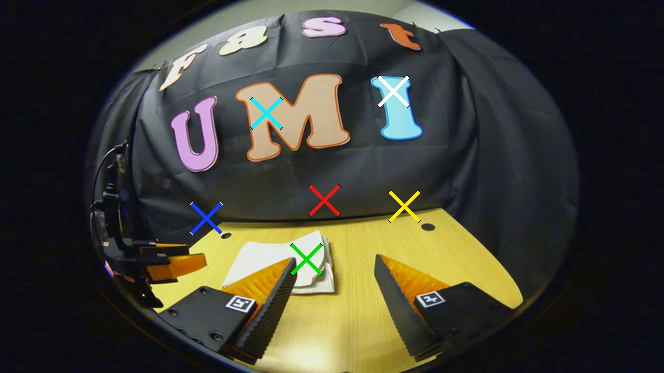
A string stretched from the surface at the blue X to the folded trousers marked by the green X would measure 62.6 cm.
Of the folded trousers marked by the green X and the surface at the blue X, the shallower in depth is the folded trousers marked by the green X.
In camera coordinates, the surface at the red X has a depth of 61.7 cm.
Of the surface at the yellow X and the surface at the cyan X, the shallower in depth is the surface at the cyan X.
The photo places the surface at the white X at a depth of 47.9 cm.
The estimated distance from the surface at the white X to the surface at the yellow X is 51.6 cm.
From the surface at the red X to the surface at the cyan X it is 41.4 cm.
